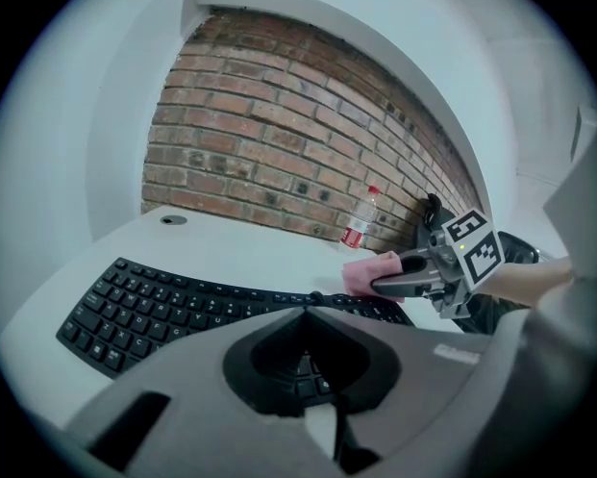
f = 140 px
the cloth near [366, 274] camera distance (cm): 21
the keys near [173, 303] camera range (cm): 11
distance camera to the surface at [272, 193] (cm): 42
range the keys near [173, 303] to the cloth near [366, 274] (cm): 25
